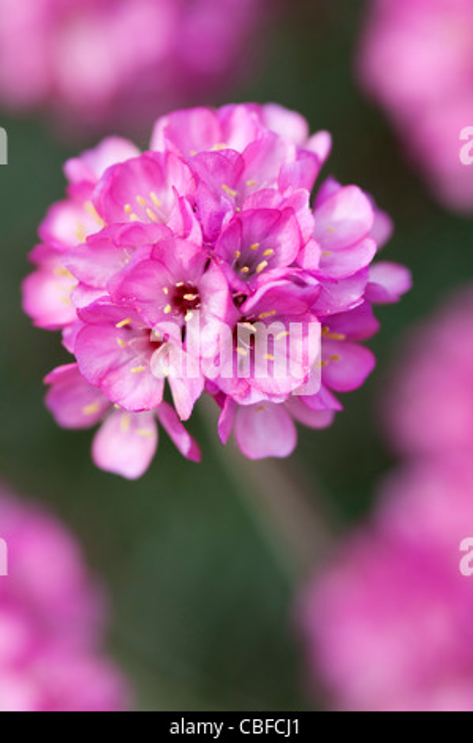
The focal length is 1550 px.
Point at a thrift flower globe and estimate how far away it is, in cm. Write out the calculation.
Location: (208, 285)
Edge pixels: (46, 402), (356, 187)
Apparent span = sqrt((356 - 46)^2 + (402 - 187)^2) = 377 px
Physical span: about 2.1 cm
Distance from the camera = focal length * physical span / apparent span = 1550 * 2.1 / 377 = 8.6 cm
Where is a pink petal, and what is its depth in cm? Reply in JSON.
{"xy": [125, 443], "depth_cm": 9.3}
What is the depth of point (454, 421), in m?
0.13
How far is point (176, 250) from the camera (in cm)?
8.4
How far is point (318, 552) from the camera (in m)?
0.13
